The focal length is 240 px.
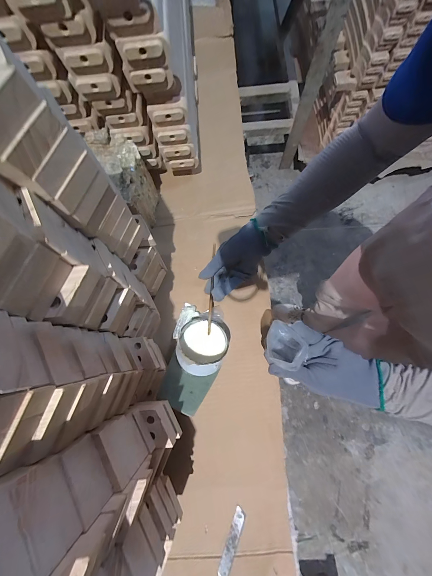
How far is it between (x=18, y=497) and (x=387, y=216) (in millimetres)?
1619

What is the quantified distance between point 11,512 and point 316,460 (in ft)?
3.952

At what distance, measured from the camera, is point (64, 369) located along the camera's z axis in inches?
6.90

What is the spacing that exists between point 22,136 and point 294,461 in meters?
1.264

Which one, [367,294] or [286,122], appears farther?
[286,122]

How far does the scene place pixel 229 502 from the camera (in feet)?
1.253

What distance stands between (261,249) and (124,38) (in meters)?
0.317

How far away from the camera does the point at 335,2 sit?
706 millimetres

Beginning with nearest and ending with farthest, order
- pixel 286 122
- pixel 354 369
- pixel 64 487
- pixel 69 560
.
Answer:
1. pixel 69 560
2. pixel 64 487
3. pixel 354 369
4. pixel 286 122

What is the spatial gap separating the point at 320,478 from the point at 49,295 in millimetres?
1264

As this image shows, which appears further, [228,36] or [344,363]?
[228,36]

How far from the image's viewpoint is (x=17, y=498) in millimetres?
120

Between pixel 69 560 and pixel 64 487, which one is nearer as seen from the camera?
pixel 69 560

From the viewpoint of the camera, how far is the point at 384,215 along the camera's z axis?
1.293 meters

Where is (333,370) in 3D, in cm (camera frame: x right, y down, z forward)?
(15.3, 10.8, 31.5)

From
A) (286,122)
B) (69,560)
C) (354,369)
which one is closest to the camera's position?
(69,560)

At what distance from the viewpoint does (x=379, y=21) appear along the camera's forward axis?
0.786 meters

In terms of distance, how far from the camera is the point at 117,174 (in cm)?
39.6

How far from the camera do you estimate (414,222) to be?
1.401 feet

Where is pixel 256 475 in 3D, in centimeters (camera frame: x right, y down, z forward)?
(6.6, 31.1, 39.3)

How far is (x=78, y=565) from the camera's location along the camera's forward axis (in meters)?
0.126

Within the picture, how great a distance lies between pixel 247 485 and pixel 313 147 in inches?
56.38

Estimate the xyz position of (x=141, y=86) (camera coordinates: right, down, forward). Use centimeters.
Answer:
(-10.6, -28.5, 34.5)
